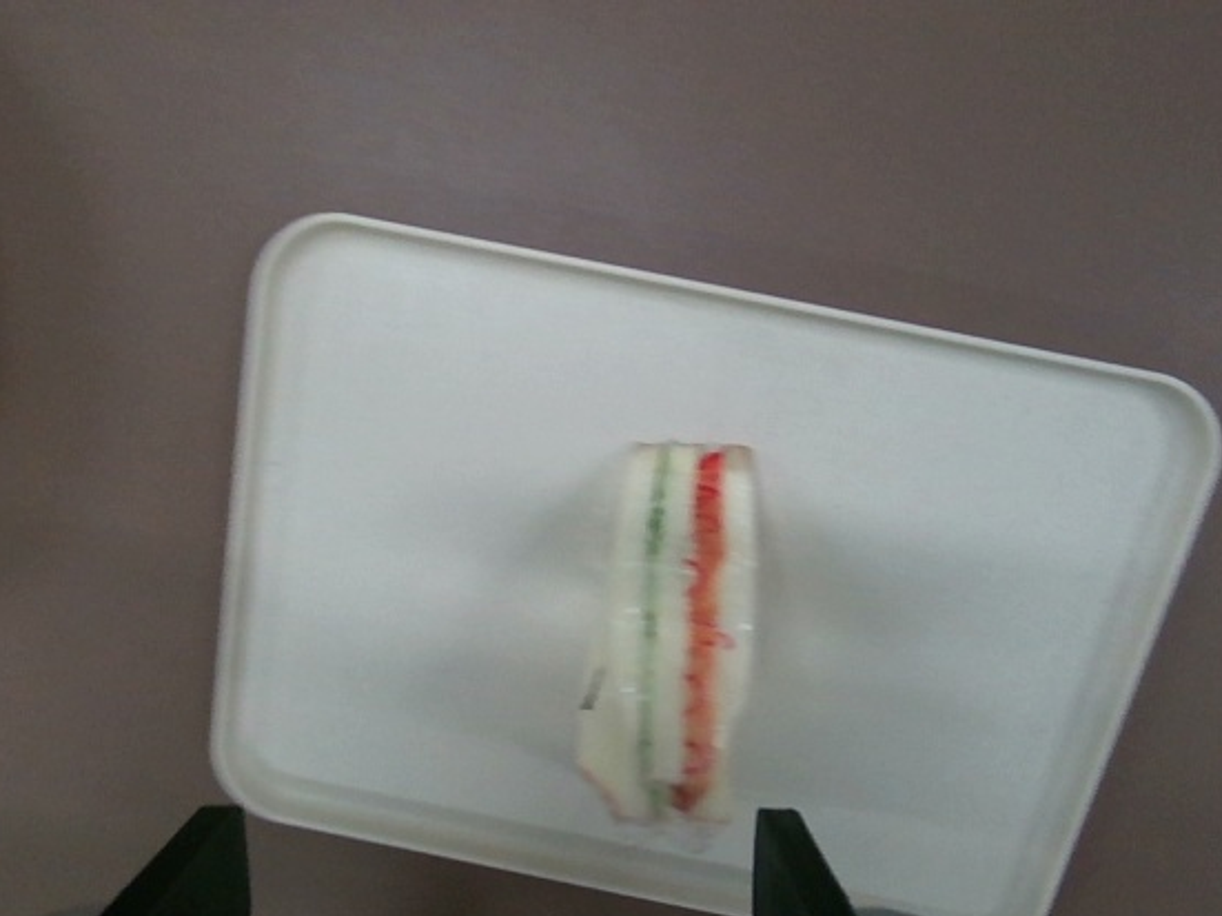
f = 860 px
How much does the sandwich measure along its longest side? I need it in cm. ~14.3 cm
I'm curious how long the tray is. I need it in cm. ~39.0 cm
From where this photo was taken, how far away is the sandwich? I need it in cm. ~29.4 cm
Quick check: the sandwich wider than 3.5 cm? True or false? True
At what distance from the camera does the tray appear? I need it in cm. ~35.5 cm
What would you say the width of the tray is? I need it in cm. ~27.1 cm
